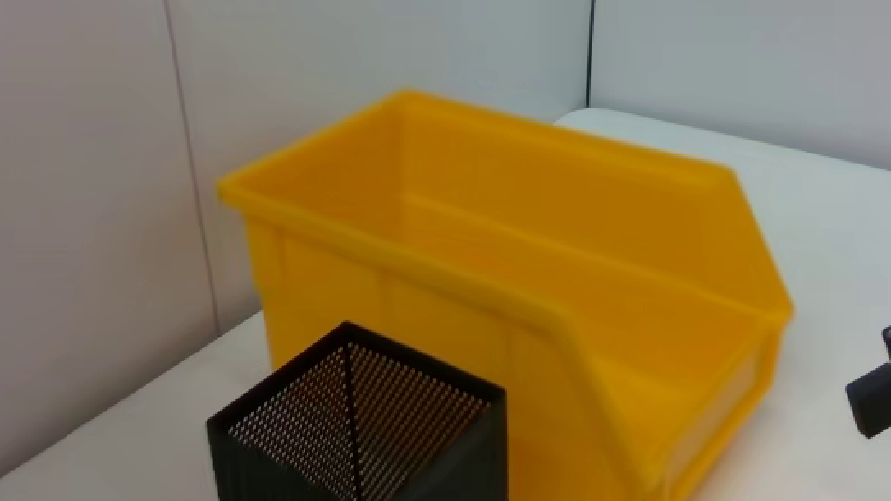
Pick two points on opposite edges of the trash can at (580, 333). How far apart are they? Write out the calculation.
Actual size ≈ 24.2 cm
Opposite edges: (248, 253), (771, 379)
Size in pixels = √((771 − 248)² + (379 − 253)²) = 538 px
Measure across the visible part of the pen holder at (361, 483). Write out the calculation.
Actual size ≈ 9.7 cm
Opposite edges: (212, 459), (506, 459)
Size in pixels = 506 − 212 = 294 px
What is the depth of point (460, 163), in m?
0.528
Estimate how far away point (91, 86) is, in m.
0.462
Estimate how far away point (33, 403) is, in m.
0.486
